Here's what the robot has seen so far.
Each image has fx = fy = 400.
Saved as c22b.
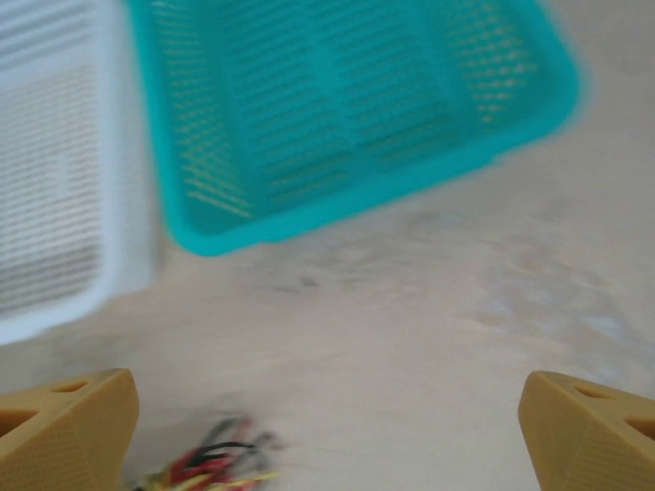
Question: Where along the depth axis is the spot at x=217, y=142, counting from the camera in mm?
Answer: I'd estimate 341 millimeters.

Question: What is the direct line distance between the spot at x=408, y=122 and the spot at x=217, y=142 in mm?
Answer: ~165 millimeters

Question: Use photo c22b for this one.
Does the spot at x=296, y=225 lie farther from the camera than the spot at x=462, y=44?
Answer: No.

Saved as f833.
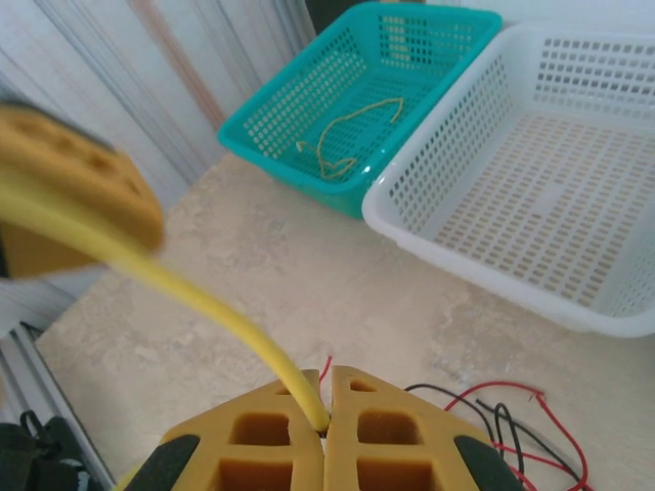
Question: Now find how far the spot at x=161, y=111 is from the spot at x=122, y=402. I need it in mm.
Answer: It comes to 462 millimeters.

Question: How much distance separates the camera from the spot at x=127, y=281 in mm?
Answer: Looks like 619 millimeters.

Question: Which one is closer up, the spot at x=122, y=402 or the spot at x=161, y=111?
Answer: Closer: the spot at x=122, y=402

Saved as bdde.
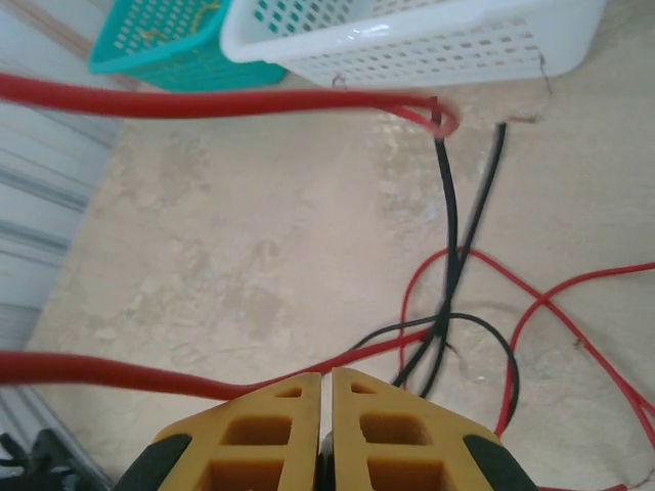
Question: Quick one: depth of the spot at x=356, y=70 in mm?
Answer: That's 286 millimeters.

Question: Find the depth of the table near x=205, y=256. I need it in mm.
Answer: Around 401 millimeters.

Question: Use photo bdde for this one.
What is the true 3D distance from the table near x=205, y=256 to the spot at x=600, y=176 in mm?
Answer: Estimated: 330 millimeters.

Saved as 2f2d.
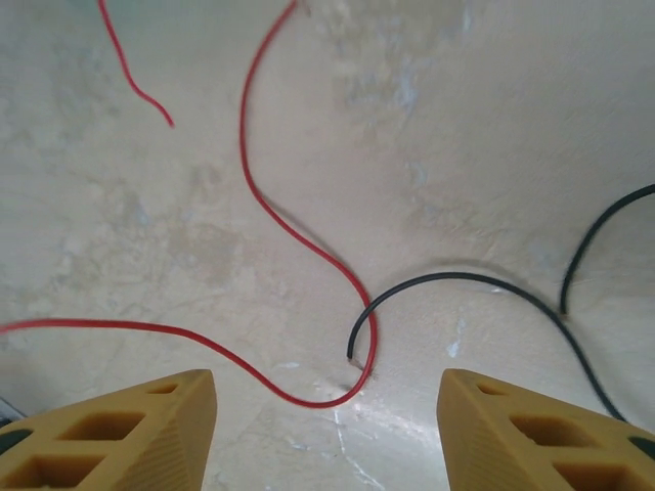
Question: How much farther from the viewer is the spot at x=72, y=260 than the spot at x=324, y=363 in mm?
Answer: Something like 138 millimeters.

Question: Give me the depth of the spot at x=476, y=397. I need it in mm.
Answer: I'd say 76 millimeters.

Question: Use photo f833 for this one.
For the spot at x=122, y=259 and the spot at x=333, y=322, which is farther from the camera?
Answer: The spot at x=333, y=322, I'd say.

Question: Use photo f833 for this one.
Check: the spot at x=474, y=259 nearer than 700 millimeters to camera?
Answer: Yes.

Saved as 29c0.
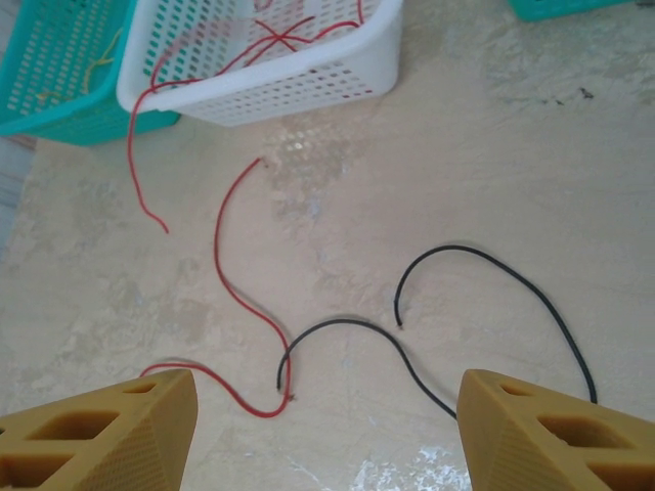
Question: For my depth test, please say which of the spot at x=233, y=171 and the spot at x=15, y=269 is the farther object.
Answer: It's the spot at x=15, y=269.

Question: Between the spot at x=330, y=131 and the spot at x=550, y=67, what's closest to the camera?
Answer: The spot at x=550, y=67 is nearer the lens.

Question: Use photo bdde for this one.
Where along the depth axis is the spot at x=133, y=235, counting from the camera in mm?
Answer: That's 495 millimeters.

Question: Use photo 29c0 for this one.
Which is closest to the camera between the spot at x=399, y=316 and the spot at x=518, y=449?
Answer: The closer one is the spot at x=518, y=449.

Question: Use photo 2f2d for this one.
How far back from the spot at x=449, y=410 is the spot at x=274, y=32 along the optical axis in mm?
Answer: Estimated 171 millimeters.

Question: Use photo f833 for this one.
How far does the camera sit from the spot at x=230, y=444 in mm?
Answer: Somewhere near 63 millimeters.

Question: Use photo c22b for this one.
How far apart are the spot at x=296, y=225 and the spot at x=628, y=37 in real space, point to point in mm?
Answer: My estimate is 328 millimeters.

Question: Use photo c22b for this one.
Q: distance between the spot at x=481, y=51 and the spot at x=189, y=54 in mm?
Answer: They're about 233 millimeters apart.

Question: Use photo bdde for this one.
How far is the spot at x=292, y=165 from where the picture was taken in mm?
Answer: 371 millimeters.

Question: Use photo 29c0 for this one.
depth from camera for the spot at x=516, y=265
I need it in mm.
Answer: Estimated at 265 millimeters.

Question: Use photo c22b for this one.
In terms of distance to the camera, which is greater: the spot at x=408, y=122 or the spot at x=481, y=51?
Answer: the spot at x=408, y=122

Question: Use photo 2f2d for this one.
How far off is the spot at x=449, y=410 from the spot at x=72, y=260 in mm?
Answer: approx 381 millimeters

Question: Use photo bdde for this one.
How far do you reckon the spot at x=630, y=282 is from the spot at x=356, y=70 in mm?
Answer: I'd say 212 millimeters.

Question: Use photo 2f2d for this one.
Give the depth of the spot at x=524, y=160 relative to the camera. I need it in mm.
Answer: I'd say 181 millimeters.

